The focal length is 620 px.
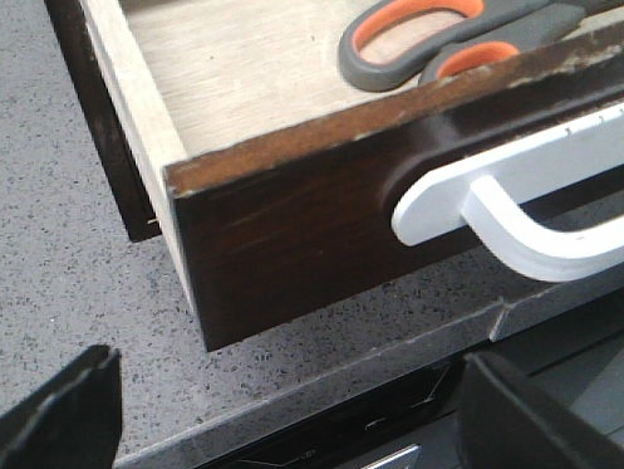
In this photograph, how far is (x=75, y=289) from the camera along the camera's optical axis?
32.8cm

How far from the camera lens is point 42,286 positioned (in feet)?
1.079

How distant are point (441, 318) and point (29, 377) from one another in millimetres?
206

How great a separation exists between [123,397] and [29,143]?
0.189 meters

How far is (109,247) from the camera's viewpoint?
345 mm

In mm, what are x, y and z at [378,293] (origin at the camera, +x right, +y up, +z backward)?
(35, -31, -331)

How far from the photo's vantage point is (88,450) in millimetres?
95

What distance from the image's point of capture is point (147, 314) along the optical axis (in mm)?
320

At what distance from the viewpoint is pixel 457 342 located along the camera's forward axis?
336 millimetres

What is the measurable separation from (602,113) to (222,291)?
110mm

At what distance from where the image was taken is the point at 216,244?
0.147 metres

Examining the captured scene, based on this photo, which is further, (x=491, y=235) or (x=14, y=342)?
(x=14, y=342)

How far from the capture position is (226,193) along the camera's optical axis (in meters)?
0.135

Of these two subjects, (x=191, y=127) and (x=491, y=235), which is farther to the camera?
(x=191, y=127)

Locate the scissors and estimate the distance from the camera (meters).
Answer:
(442,28), 0.277 meters

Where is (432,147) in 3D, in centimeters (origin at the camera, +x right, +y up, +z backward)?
(3.0, 2.1, -15.4)

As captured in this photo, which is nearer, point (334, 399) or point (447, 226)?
point (447, 226)

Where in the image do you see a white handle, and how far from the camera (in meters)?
[560,253], 0.150 meters

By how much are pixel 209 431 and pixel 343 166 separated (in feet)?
0.617
